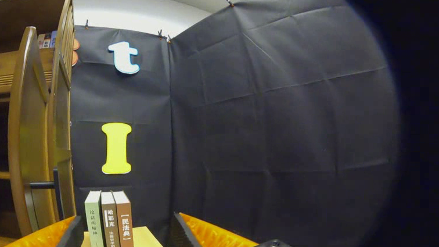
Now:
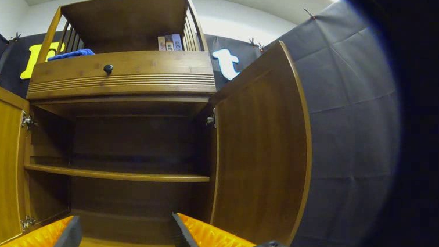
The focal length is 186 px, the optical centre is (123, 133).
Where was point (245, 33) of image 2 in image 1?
[155, 25]
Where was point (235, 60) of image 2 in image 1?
[134, 53]
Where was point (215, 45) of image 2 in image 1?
[114, 38]
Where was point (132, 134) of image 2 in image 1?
hidden
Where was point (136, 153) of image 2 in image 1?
hidden
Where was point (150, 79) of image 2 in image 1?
out of view
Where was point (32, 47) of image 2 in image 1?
out of view
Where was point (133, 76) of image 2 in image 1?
out of view
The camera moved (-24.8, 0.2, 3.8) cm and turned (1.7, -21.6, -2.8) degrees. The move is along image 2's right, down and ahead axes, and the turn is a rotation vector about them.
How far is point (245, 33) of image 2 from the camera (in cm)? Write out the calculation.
Match in image 1: (155, 25)
Lens distortion: too large to triangulate
Depth: about 112.2 cm
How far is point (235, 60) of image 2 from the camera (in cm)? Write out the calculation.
Match in image 1: (134, 53)
Lens distortion: too large to triangulate
Depth: about 103.0 cm
